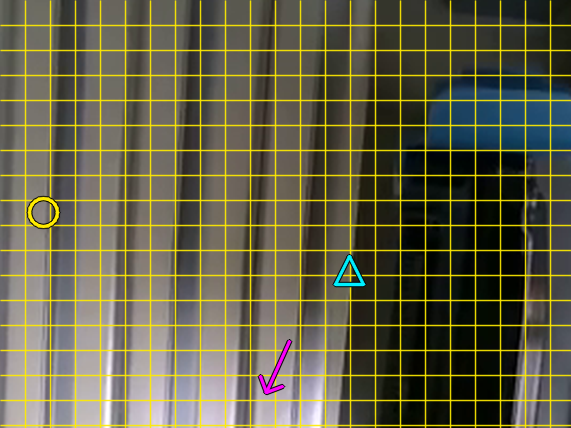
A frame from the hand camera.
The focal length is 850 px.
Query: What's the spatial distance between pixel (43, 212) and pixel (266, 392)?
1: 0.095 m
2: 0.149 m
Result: 1: 0.095 m
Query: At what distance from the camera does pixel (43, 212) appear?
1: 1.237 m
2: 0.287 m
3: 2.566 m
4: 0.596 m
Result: 2: 0.287 m
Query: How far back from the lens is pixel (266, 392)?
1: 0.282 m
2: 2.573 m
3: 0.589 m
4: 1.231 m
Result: 1: 0.282 m
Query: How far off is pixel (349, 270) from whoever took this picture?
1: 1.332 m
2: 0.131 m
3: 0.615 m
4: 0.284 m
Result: 4: 0.284 m
